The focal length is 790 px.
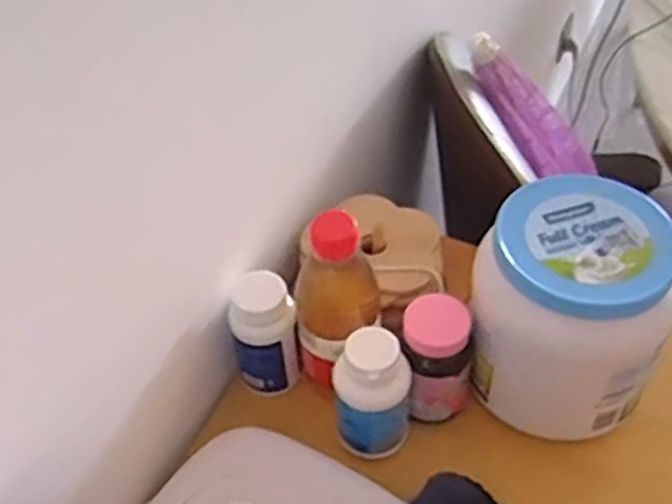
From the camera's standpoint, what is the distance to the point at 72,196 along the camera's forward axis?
122.2cm

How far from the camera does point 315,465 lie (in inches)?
22.33

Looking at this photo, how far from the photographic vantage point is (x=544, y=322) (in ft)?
1.701

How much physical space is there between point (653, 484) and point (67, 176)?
0.950 meters

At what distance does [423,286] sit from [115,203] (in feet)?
2.376

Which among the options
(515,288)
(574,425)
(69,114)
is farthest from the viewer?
(69,114)

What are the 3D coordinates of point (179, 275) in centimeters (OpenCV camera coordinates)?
(-24.9, 3.7, 127.5)

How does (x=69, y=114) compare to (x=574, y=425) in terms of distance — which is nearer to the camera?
(x=574, y=425)

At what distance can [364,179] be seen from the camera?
99.9cm

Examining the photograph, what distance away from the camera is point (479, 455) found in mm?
594

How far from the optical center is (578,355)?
522mm

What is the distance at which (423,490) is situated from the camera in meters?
0.569

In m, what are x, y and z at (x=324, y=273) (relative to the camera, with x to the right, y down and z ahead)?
(-0.008, 0.016, 0.567)

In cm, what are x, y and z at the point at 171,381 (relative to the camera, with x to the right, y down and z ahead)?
(-12.5, 9.8, 60.4)

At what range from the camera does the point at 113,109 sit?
3.940ft

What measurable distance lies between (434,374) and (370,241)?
0.145m

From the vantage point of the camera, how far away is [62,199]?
1.223 meters

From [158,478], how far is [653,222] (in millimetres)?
407

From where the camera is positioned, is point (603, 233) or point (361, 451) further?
point (361, 451)

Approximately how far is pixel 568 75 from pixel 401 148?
3.923ft

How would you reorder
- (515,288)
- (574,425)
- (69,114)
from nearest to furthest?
(515,288) < (574,425) < (69,114)

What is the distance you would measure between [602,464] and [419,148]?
0.454 meters
